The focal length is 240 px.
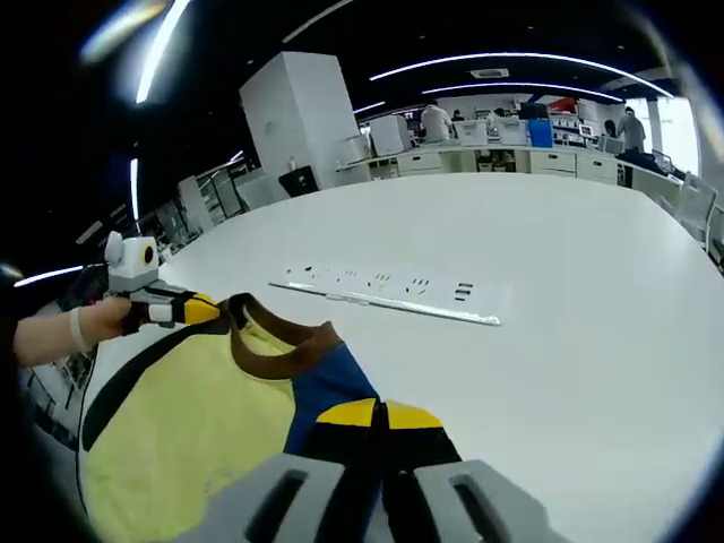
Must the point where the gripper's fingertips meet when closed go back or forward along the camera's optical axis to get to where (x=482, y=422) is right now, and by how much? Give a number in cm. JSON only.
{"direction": "back", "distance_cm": 2.0}

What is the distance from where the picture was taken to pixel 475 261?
23.7 centimetres

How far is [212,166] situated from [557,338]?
6.486 m

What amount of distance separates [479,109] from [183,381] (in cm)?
672.6

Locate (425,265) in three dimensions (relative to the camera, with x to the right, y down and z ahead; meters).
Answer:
(0.055, -0.025, 0.255)

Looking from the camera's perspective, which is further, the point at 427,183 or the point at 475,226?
the point at 427,183

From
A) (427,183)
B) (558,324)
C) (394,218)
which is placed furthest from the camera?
(427,183)

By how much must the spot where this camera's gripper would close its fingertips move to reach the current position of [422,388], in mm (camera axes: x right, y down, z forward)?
(18, 8, 11)

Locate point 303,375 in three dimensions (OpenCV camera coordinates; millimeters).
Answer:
(-50, 61, 154)

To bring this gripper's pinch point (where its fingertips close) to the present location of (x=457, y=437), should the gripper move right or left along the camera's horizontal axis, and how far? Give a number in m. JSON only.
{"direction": "right", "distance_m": 0.033}

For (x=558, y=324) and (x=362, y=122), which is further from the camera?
(x=362, y=122)

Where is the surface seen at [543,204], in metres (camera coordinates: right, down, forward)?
(0.300, -0.149, 0.329)

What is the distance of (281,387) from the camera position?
0.155 meters

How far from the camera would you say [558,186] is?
1.316 ft

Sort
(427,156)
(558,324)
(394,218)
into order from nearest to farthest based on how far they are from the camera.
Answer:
(558,324) < (394,218) < (427,156)

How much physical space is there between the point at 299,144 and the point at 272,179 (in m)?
0.895

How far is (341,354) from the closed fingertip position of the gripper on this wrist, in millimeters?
50

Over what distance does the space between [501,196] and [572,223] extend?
0.173 meters

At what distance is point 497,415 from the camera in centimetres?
10.8

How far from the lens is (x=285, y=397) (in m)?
0.146

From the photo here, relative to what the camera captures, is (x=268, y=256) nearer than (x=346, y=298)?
No

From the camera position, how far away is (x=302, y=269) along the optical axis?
326 millimetres

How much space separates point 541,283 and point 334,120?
10.141 feet

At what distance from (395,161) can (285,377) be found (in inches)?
91.49

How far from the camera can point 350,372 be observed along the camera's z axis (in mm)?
149

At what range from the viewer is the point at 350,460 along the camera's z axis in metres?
0.061

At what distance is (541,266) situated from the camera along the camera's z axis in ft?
0.657
